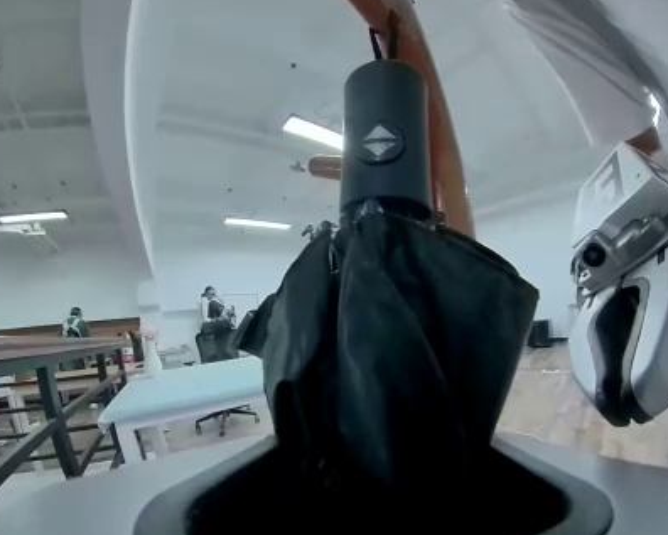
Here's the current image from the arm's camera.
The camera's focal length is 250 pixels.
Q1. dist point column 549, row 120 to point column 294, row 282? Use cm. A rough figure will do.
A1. It's about 516 cm.

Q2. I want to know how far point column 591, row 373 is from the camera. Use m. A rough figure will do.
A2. Estimated at 0.08 m.

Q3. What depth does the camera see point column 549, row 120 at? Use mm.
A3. The camera is 3039 mm from point column 549, row 120.

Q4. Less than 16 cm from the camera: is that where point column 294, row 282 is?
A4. yes

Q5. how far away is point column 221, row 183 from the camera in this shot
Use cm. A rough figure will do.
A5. Maybe 506 cm.

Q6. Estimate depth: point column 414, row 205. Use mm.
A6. About 106 mm from the camera.

